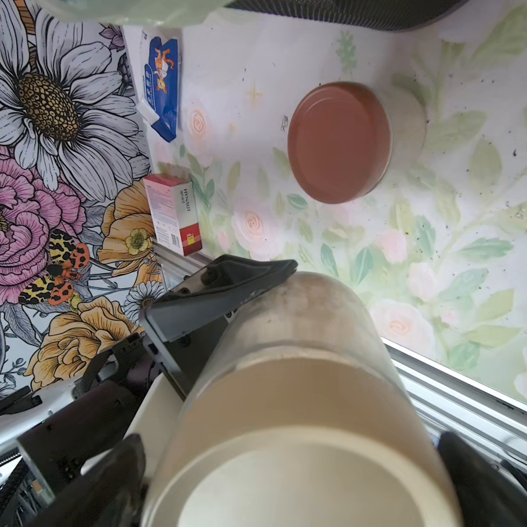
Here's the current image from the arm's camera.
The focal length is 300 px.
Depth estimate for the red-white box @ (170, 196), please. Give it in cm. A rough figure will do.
53
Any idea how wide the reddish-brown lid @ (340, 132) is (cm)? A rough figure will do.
8
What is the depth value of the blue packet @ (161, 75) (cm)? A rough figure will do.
44
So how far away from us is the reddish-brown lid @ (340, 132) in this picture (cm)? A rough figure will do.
22
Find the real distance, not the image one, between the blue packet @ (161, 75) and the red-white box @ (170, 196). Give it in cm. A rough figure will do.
17
